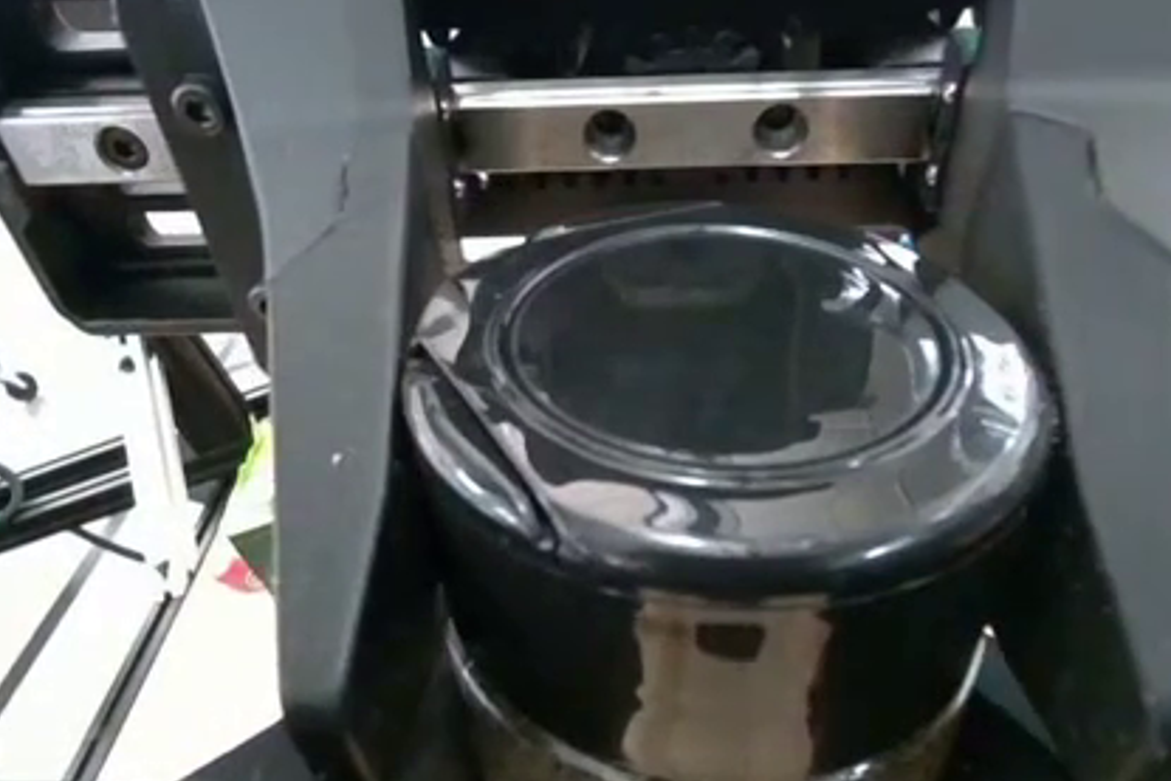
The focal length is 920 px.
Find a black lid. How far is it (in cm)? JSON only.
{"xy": [706, 401], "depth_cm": 5.8}
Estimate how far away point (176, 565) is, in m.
0.486
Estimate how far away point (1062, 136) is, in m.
0.074
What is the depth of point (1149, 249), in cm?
6.8
